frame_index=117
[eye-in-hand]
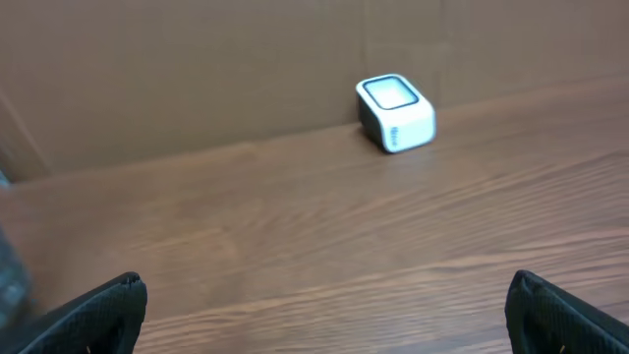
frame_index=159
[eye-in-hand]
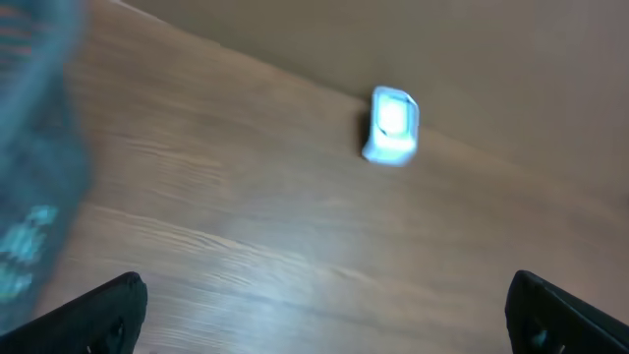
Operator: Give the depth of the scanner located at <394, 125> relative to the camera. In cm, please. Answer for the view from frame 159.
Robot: 61.1 cm or so.
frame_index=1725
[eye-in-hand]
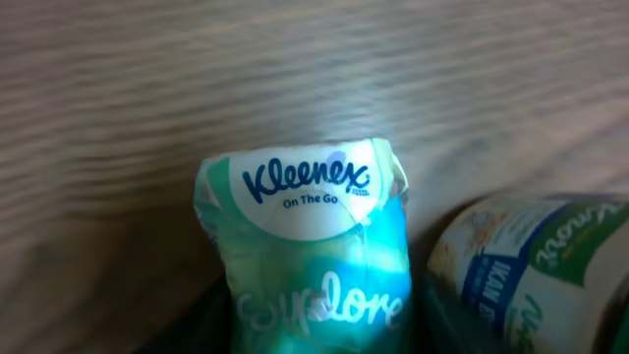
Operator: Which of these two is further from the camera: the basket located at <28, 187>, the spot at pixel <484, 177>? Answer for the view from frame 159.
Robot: The spot at pixel <484, 177>, it's more distant.
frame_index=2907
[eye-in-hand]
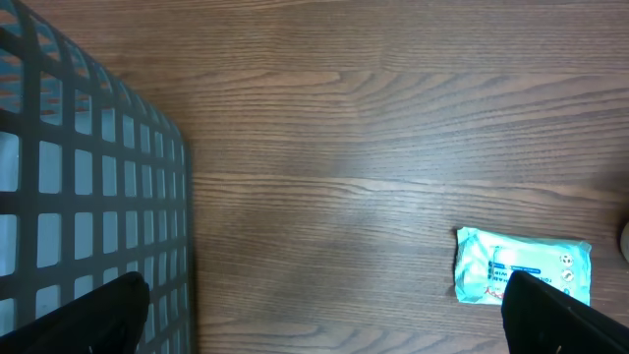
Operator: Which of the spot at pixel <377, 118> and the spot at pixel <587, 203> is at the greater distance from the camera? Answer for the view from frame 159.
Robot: The spot at pixel <587, 203> is further away.
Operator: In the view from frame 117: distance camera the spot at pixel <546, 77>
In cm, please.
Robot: I'd say 62.8 cm.
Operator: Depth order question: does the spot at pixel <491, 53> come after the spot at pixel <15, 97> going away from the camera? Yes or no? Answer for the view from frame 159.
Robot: yes
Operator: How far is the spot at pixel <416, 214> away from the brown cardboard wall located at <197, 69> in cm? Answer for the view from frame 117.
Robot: Roughly 44.5 cm in a straight line.
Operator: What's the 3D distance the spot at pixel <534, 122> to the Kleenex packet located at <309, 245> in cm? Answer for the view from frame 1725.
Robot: Roughly 10.0 cm.
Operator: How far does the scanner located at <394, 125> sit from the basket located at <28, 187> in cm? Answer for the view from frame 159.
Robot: About 53.4 cm apart.
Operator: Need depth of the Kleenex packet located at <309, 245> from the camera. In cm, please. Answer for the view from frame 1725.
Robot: I'd estimate 6.6 cm.
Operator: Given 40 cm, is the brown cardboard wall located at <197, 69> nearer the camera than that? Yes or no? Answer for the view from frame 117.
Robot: no
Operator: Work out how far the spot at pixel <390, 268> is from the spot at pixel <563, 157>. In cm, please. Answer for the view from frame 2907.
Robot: About 22.0 cm apart.
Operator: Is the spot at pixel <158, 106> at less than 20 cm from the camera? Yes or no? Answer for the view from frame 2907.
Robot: no
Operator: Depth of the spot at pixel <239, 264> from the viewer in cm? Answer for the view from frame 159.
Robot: Around 48.1 cm.
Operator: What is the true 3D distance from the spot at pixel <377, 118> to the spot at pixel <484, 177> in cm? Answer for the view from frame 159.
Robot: About 33.6 cm, straight-line.
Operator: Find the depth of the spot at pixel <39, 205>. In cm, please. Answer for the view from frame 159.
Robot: I'd say 29.5 cm.
